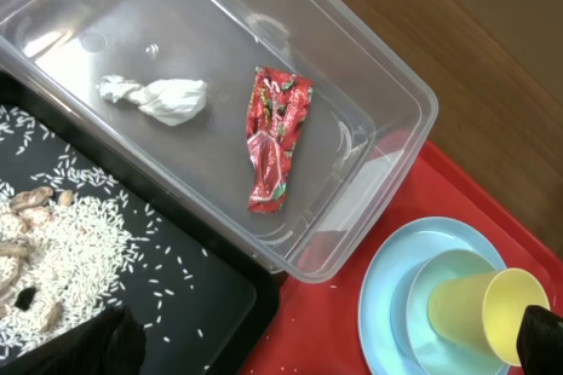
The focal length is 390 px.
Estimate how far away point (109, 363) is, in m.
0.082
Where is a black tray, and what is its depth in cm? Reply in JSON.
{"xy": [229, 305], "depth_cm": 31.9}
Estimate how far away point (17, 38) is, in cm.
30.1
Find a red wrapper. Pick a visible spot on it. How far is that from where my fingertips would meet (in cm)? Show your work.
Where the fingertips would meet: at (327, 326), depth ≈ 9.5 cm
Red wrapper: at (280, 99), depth ≈ 35.9 cm
Ahead = object depth - fingertip depth = 35.9 - 9.5 = 26.4 cm
Right of the fingertips ≈ -4.6 cm
Down from the fingertips ≈ -11.4 cm
Straight-line distance = √(ahead² + right² + down²) = √(26.4² + (-4.6)² + (-11.4)²) = 29.1 cm
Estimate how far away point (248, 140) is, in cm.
33.7
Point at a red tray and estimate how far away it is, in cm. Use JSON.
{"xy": [304, 367], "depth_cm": 33.2}
